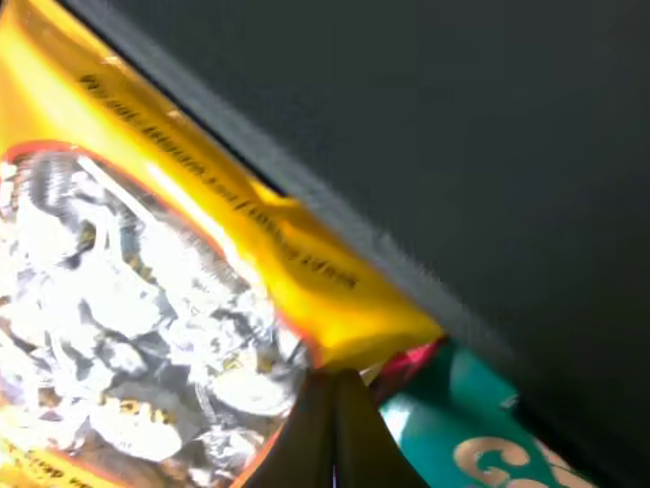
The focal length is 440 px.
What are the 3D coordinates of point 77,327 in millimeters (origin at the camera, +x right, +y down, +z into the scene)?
(-54, 18, 96)

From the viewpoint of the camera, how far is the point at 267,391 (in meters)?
0.09

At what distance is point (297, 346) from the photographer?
8.9 cm

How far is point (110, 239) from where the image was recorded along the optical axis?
0.09 metres

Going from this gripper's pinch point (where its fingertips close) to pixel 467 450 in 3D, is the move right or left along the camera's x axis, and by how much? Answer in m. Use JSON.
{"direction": "right", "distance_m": 0.030}

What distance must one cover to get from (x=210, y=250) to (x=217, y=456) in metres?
0.05

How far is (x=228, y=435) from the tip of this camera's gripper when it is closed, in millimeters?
24

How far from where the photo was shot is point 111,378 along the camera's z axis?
0.10m

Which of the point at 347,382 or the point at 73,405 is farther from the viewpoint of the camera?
the point at 73,405

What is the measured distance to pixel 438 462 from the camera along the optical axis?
0.307ft

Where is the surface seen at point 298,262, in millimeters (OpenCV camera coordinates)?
(-5, 4, 87)

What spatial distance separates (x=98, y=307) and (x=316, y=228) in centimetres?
4.9

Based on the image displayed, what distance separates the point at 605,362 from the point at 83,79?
0.365ft

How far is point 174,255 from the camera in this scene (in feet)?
0.29

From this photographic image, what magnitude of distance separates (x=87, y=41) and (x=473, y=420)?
0.360ft

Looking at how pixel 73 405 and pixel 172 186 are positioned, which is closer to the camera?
pixel 172 186

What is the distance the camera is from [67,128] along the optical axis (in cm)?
8.4

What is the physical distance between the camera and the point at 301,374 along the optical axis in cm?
9.2

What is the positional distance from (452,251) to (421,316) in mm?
16

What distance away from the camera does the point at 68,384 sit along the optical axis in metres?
0.10

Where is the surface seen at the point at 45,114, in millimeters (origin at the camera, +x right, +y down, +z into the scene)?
(-54, -25, 85)

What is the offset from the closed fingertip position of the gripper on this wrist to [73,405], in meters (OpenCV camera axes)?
(-0.060, 0.004, 0.009)

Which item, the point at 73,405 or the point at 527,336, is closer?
the point at 527,336

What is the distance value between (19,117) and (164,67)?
30mm
